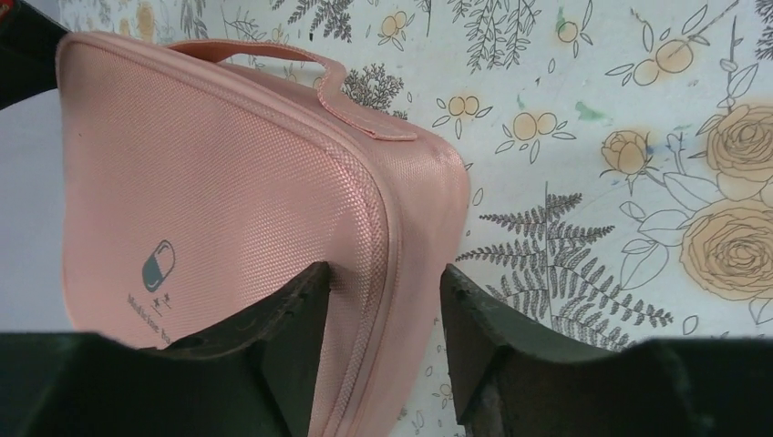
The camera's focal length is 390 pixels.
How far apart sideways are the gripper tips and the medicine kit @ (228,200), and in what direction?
About 66 mm left, I think.
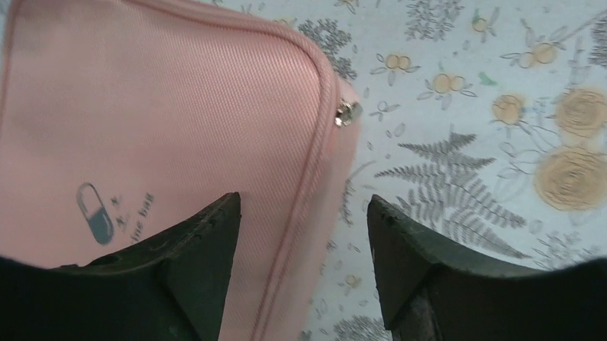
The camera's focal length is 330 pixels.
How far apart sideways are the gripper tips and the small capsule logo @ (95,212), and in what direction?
About 124 mm left, I think.
